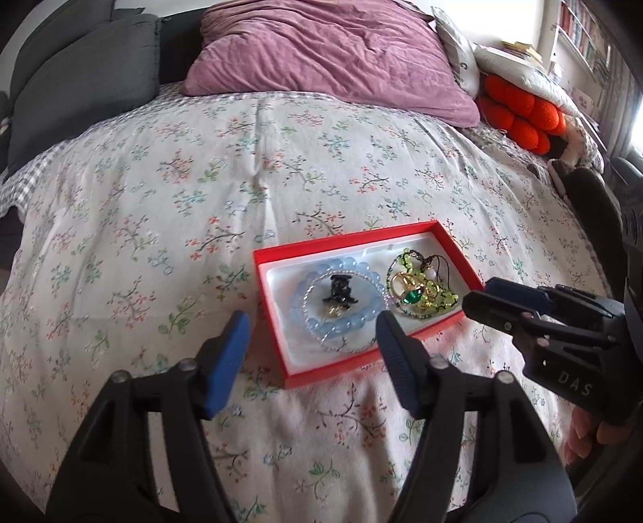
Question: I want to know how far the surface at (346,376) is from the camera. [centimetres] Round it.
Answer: About 17 cm

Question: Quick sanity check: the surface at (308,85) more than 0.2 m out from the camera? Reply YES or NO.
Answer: YES

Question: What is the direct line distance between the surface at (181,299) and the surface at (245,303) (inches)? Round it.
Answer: About 2 in

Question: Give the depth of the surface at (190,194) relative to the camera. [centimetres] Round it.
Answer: About 27 cm

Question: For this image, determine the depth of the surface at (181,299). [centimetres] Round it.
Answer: About 19 cm

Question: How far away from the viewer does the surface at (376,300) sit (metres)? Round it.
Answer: About 0.17 m

